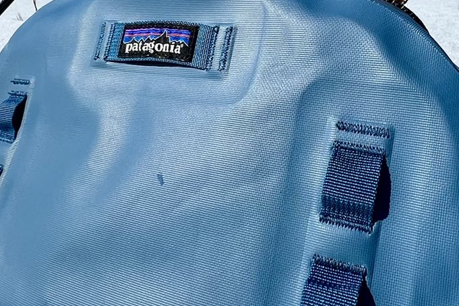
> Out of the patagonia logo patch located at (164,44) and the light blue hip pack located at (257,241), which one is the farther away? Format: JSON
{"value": "patagonia logo patch"}
